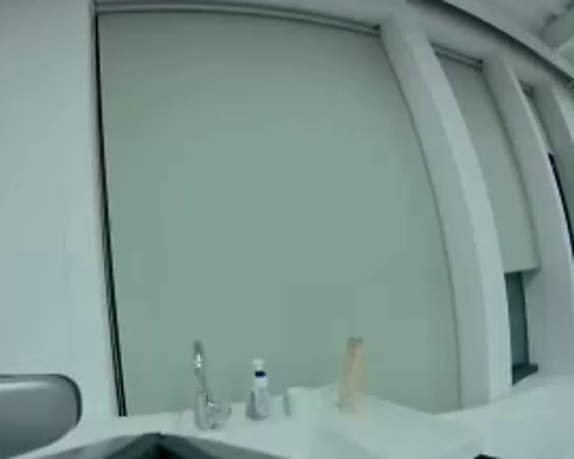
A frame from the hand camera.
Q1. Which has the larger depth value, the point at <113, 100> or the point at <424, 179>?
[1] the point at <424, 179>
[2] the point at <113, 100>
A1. 1

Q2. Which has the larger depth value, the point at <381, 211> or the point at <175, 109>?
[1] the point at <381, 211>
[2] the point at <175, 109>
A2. 1

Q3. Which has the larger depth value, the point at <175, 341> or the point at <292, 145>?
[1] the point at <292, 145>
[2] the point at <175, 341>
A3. 1

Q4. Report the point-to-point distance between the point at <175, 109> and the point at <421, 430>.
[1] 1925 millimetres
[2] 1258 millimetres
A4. 2

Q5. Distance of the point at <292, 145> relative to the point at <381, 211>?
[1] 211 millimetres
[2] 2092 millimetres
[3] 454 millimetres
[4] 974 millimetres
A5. 3

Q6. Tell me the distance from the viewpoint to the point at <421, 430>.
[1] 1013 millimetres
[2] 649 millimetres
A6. 2

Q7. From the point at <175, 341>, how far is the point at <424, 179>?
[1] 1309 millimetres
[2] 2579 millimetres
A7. 1

